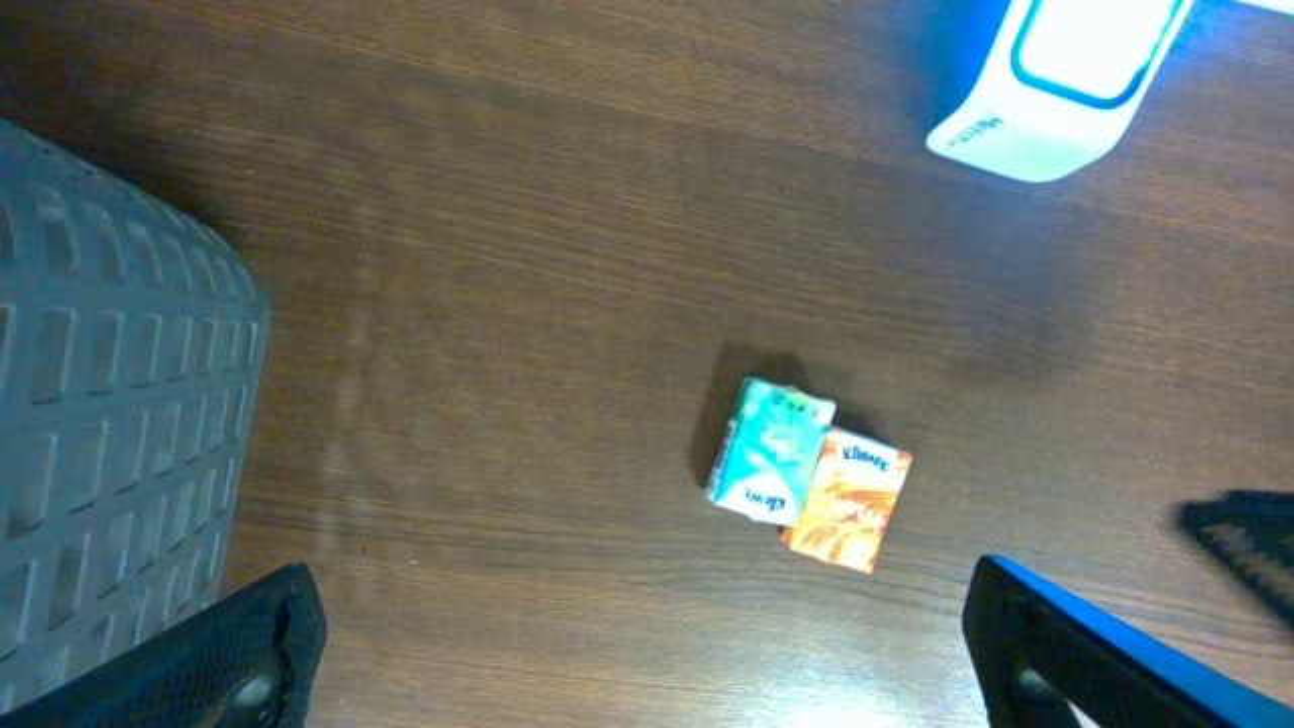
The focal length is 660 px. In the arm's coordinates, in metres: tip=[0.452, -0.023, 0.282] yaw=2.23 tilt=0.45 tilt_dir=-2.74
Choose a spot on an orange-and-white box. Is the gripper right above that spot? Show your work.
Orange-and-white box: at (860, 474)
Going straight down, the gripper lands at: (588, 414)
Gap right in the image ≈ 0.154 m
Gap up in the image ≈ -0.032 m
Image right, in the arm's axes = (cos(yaw), sin(yaw)) = (cos(2.23), sin(2.23)) = (-0.612, 0.790)
Image up, in the arm's axes = (-sin(yaw), cos(yaw)) = (-0.790, -0.612)
Move = gap right × image right + gap up × image up = 0.154 × (-0.612, 0.790) + (-0.032) × (-0.790, -0.612) = (-0.069, 0.141) m
Target = tip + move = (0.452, -0.023) + (-0.069, 0.141) = (0.383, 0.118) m
Distance to move = √((-0.069)² + 0.141²) = 0.157 m
Lined up (within 0.02 m)? 0.157 ≥ 0.02, so no
